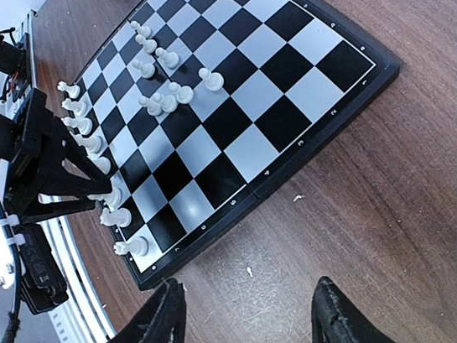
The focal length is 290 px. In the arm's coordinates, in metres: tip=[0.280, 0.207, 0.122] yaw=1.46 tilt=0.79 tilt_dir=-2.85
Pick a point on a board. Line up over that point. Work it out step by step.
Board: pixel (194, 167)
Spot straight below the gripper: (304, 256)
Offset right in the image ≈ -0.081 m
Offset up in the image ≈ 0.070 m
Image right, in the arm's axes = (cos(yaw), sin(yaw)) = (cos(1.46), sin(1.46)) = (0.111, 0.994)
Image up, in the arm's axes = (-sin(yaw), cos(yaw)) = (-0.994, 0.111)
Move = offset right · image right + offset up · image up = -0.081 · (0.111, 0.994) + 0.070 · (-0.994, 0.111) = (-0.079, -0.073) m
Goal = tip + move = (0.280, 0.207) + (-0.079, -0.073) = (0.201, 0.134) m
Length of the move = √((-0.079)² + (-0.073)²) = 0.108 m
Lined up already (within 0.02 m)? 0.108 ≥ 0.02, so no
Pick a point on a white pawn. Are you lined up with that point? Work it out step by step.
White pawn: pixel (169, 58)
Spot straight below the gripper: (304, 256)
Offset right in the image ≈ -0.108 m
Offset up in the image ≈ 0.174 m
Image right, in the arm's axes = (cos(yaw), sin(yaw)) = (cos(1.46), sin(1.46)) = (0.111, 0.994)
Image up, in the arm's axes = (-sin(yaw), cos(yaw)) = (-0.994, 0.111)
Move = offset right · image right + offset up · image up = -0.108 · (0.111, 0.994) + 0.174 · (-0.994, 0.111) = (-0.185, -0.088) m
Goal = tip + move = (0.280, 0.207) + (-0.185, -0.088) = (0.095, 0.119) m
Length of the move = √((-0.185)² + (-0.088)²) = 0.205 m
Lined up (within 0.02 m)? 0.205 ≥ 0.02, so no
